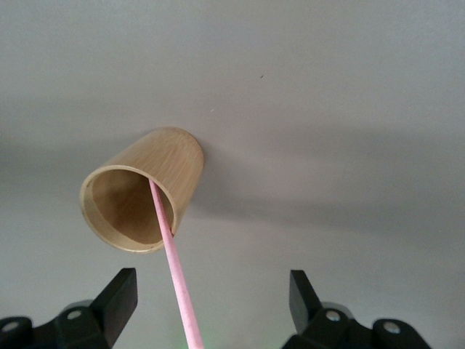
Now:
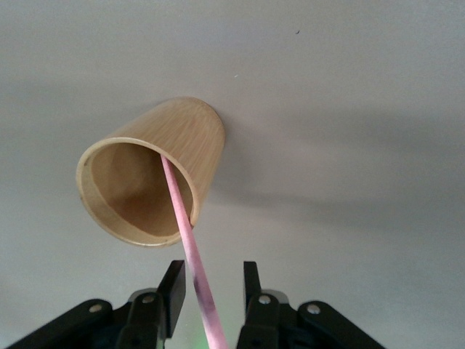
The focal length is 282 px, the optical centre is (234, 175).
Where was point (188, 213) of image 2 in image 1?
[170, 224]
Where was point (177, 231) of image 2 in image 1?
[161, 239]
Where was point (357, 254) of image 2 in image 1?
[322, 261]
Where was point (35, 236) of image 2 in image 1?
[32, 249]
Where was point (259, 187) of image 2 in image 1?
[234, 203]
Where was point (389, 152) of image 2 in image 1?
[342, 172]
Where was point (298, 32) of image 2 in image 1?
[261, 76]
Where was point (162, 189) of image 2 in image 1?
[149, 205]
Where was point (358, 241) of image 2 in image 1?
[322, 249]
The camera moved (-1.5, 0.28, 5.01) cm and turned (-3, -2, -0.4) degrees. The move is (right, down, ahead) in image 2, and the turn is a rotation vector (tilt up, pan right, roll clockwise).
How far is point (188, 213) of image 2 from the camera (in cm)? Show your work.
Same point in image 1: (170, 224)
Lens distortion: small
With the camera's turn undone = (170, 224) rotated by (3, 2, 0.4) degrees = (180, 208)
Disparity in x = 180 − 188 = -8 px, too small to triangulate
Estimated depth ≈ 19.5 cm
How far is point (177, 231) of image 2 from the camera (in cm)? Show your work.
Same point in image 1: (161, 239)
Lens distortion: small
With the camera's turn undone = (161, 239) rotated by (3, 2, 0.4) degrees = (172, 223)
Disparity in y = 223 − 231 = -8 px, too small to triangulate
Estimated depth ≈ 20.2 cm
